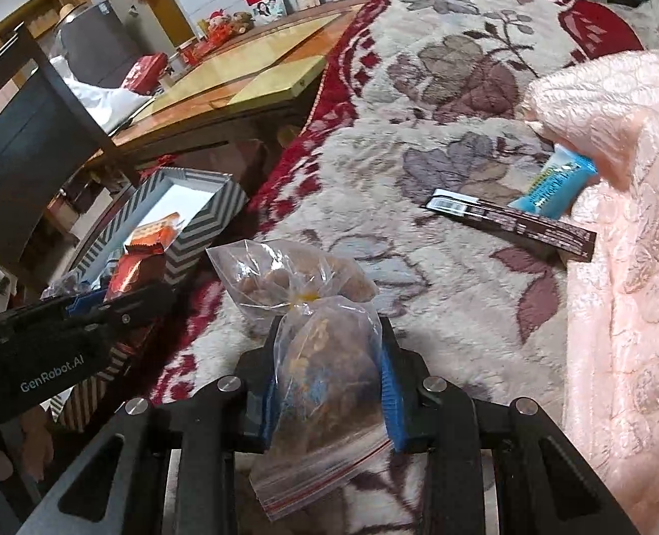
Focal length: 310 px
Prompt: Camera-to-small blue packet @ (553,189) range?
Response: 18.4 cm.

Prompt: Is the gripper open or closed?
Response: The gripper is closed around a clear plastic bag.

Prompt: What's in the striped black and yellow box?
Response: The striped box is grey and white, not black and yellow, and it has orange packaging in it.

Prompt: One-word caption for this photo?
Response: Gripping

